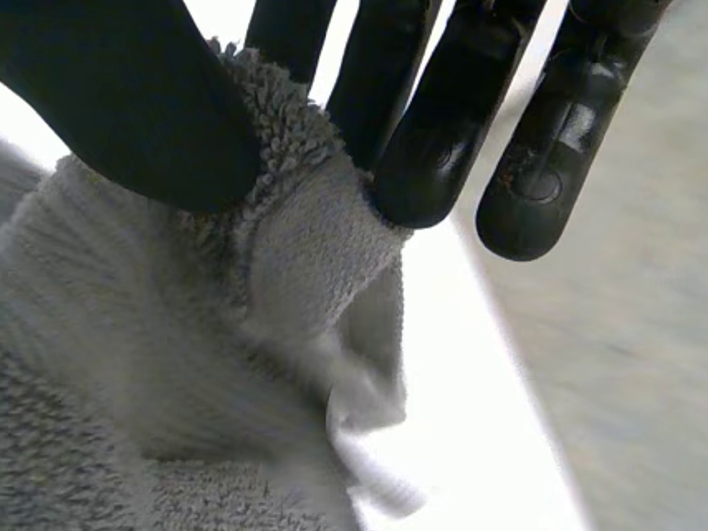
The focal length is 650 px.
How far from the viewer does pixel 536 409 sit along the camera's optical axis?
68.1 centimetres

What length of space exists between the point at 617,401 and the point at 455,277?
0.667 ft

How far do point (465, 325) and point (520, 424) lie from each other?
0.357 ft

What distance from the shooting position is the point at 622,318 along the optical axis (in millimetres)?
678

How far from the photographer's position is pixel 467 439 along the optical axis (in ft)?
1.773

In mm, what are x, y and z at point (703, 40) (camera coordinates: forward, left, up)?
(750, -398, 257)

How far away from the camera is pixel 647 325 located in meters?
0.662

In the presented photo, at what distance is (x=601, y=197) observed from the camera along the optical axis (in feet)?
2.446

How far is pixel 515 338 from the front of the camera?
73.5 cm

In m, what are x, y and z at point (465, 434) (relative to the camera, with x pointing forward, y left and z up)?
(0.544, -0.091, -0.138)

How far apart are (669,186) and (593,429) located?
0.270 m

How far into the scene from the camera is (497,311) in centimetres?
76.0

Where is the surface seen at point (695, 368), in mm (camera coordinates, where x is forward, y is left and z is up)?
(621, -316, -95)

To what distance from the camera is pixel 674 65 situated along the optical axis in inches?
29.85

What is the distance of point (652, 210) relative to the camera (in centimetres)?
70.5
